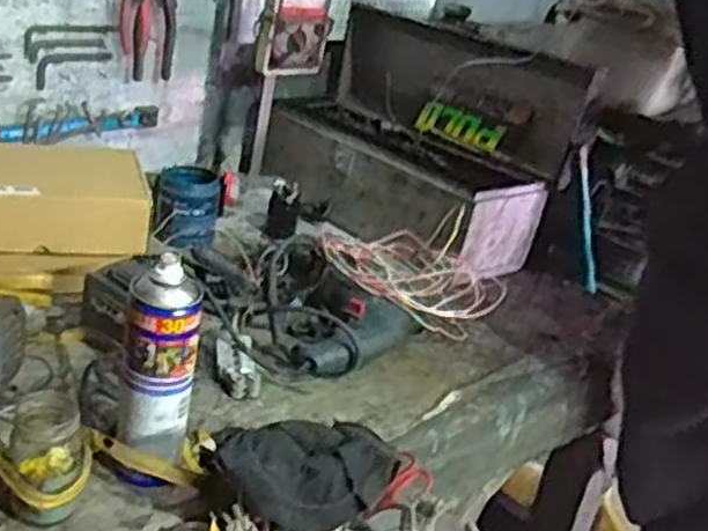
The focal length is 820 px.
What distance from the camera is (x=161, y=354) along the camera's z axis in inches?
26.73

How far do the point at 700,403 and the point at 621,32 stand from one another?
0.612 meters

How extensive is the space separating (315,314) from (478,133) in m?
0.577

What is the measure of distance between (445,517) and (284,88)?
1019 mm

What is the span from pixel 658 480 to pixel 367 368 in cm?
40.7

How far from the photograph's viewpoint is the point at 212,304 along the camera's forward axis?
1017mm

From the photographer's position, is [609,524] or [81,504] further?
[609,524]

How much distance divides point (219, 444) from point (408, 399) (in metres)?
0.366

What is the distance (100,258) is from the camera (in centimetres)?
100.4

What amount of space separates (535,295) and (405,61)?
0.496 m

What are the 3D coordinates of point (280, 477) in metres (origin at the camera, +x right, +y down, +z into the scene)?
(-0.063, 0.176, 0.678)

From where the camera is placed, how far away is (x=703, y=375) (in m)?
1.010

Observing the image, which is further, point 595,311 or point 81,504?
point 595,311

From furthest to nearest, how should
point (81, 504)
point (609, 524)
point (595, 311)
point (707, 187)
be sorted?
point (609, 524), point (595, 311), point (707, 187), point (81, 504)

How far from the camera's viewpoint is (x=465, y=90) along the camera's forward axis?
4.854 ft

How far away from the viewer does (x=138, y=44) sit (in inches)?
48.38

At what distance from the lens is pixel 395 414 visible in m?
0.951

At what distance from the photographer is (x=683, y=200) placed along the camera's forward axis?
3.318ft

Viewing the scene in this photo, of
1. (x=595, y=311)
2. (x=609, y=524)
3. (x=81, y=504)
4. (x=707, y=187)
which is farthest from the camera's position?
(x=609, y=524)

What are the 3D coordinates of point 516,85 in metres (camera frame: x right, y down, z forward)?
(0.245, -0.287, 1.429)

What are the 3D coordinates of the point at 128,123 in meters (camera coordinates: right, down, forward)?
(-0.366, -0.231, 1.297)

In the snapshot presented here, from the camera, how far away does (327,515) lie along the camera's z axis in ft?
2.230
